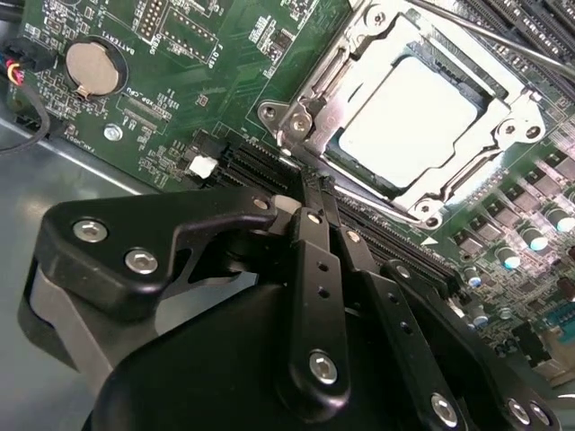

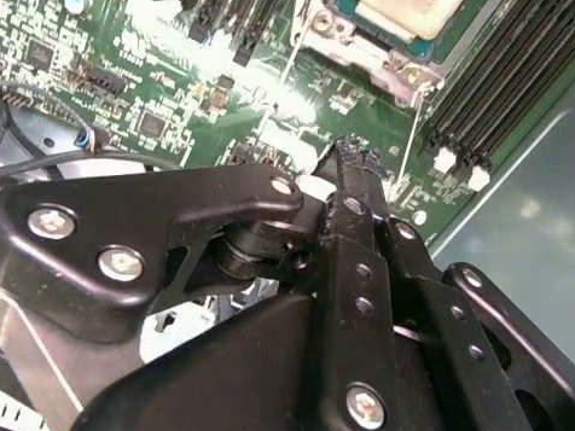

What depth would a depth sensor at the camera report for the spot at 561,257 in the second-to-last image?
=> The distance between the lens and the spot at 561,257 in the second-to-last image is 7.1 in.
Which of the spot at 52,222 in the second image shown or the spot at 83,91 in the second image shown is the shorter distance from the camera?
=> Between the spot at 83,91 in the second image shown and the spot at 52,222 in the second image shown, the nearer to the camera turns out to be the spot at 52,222 in the second image shown.
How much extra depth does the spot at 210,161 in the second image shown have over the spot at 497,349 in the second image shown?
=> How much farther the spot at 210,161 in the second image shown is than the spot at 497,349 in the second image shown from the camera: 5.7 in.
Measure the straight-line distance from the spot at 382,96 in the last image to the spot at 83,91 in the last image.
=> Measured in 3D, the distance from the spot at 382,96 in the last image to the spot at 83,91 in the last image is 5.6 in.
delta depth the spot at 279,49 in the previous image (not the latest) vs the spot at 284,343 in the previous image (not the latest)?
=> Along the optical axis, the spot at 279,49 in the previous image (not the latest) is offset behind the spot at 284,343 in the previous image (not the latest) by 2.6 in.
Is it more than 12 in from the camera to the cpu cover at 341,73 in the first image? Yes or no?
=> no
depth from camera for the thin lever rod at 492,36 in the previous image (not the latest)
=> The thin lever rod at 492,36 in the previous image (not the latest) lies at roughly 4.9 in from the camera.
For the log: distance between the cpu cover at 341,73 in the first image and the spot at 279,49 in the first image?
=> Taking depth into account, the cpu cover at 341,73 in the first image and the spot at 279,49 in the first image are 1.0 in apart.
